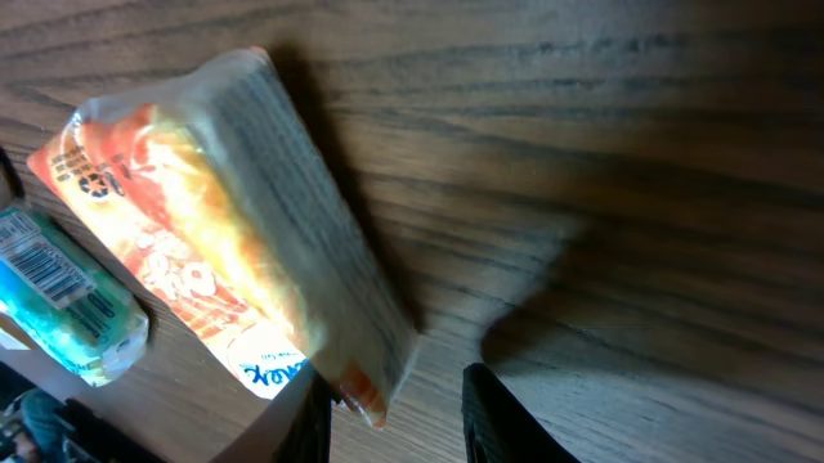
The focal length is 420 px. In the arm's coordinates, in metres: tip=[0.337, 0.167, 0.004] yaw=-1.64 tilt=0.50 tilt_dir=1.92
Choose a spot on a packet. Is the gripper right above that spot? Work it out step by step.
Packet: at (182, 162)
Spot straight below the gripper: (407, 383)
Gap right in the image ≈ -0.030 m
Gap up in the image ≈ 0.056 m
Image right, in the arm's axes = (cos(yaw), sin(yaw)) = (cos(-1.64), sin(-1.64)) = (-0.069, -0.998)
Image up, in the arm's axes = (-sin(yaw), cos(yaw)) = (0.998, -0.069)
Move = gap right · image right + gap up · image up = -0.030 · (-0.069, -0.998) + 0.056 · (0.998, -0.069) = (0.058, 0.026) m
Goal = tip + move = (0.337, 0.167) + (0.058, 0.026) = (0.395, 0.193) m
Length of the move = √(0.058² + 0.026²) = 0.064 m
Lined up (within 0.02 m)? 0.064 ≥ 0.02, so no
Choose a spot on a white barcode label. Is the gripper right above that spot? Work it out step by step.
White barcode label: at (32, 257)
Spot straight below the gripper: (407, 383)
Gap right in the image ≈ -0.171 m
Gap up in the image ≈ -0.025 m (measured in the arm's xy plane; from this camera angle, the point appears above the landing spot)
Image right, in the arm's axes = (cos(yaw), sin(yaw)) = (cos(-1.64), sin(-1.64)) = (-0.069, -0.998)
Image up, in the arm's axes = (-sin(yaw), cos(yaw)) = (0.998, -0.069)
Move = gap right · image right + gap up · image up = -0.171 · (-0.069, -0.998) + (-0.025) · (0.998, -0.069) = (-0.013, 0.172) m
Goal = tip + move = (0.337, 0.167) + (-0.013, 0.172) = (0.324, 0.339) m
Length of the move = √((-0.013)² + 0.172²) = 0.172 m
Lined up (within 0.02 m)? 0.172 ≥ 0.02, so no
